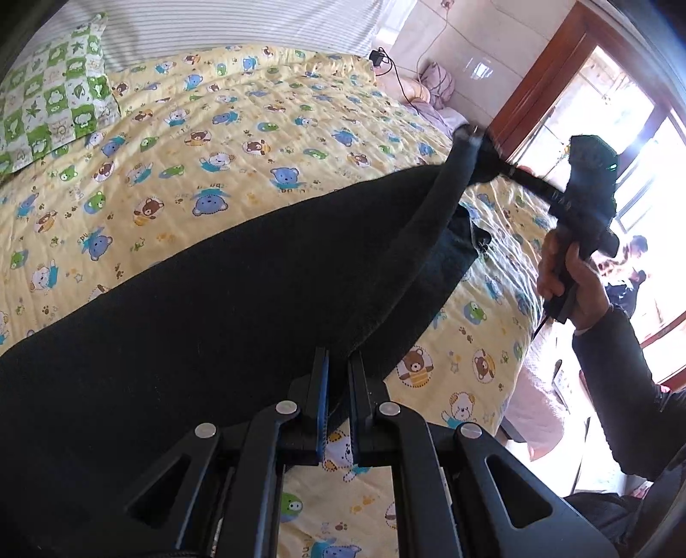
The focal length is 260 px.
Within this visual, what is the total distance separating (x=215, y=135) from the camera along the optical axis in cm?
24.6

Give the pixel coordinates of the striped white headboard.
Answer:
[223, 25]

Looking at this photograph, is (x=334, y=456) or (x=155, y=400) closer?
(x=155, y=400)

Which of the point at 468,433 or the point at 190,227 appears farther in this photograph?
the point at 190,227

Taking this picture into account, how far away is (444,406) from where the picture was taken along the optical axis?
176 mm

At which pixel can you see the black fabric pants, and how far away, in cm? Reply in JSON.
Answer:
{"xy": [240, 300], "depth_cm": 16.2}

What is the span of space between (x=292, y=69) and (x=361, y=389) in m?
0.616

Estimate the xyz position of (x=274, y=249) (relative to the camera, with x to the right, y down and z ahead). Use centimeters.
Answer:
(-4.6, -2.8, 18.7)

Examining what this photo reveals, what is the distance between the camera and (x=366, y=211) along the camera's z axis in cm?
22.0

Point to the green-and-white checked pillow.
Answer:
(56, 94)

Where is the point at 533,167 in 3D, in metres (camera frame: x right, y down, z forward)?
(1.541, -0.952, 1.496)

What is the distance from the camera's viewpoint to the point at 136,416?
4.23 inches

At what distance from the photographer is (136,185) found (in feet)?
0.666

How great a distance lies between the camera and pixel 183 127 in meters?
0.239

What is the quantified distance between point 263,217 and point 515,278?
0.306 meters

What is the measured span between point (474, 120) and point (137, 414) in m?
2.042

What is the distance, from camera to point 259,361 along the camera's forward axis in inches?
5.69

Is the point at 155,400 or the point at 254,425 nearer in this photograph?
the point at 254,425

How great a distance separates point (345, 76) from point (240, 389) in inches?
27.23

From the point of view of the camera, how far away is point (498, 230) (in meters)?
0.334
